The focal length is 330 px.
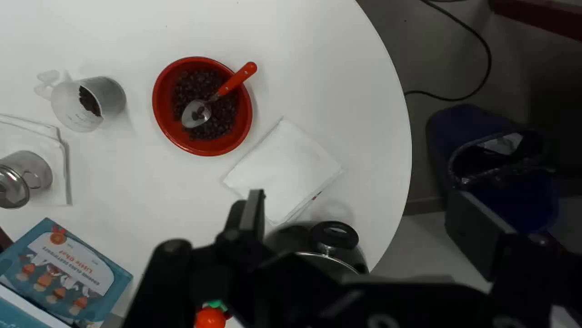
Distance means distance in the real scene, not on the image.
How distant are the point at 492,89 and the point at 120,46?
4.123 feet

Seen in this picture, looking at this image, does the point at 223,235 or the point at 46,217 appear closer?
the point at 223,235

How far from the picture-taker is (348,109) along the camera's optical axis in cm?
56.3

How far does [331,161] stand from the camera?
60.2cm

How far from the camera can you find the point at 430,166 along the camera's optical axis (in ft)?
4.645

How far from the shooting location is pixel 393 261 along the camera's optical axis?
1219 mm

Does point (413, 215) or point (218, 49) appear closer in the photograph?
point (218, 49)

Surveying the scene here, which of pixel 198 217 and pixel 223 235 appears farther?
pixel 198 217

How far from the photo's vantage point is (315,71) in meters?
0.541

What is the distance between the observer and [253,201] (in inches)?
5.59

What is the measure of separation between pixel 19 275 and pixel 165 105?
0.433 metres

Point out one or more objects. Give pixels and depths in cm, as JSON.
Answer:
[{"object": "folded white fabric cloth", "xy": [27, 139], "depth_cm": 64.3}]

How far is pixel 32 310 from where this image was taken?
59.1 cm

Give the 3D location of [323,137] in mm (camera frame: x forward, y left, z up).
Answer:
(589, -58, 48)

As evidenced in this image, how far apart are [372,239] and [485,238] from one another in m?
0.560

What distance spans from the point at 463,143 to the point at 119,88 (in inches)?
36.81

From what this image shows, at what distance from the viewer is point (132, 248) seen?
747 mm

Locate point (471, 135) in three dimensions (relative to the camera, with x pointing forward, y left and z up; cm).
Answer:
(102.9, -55.8, 9.2)
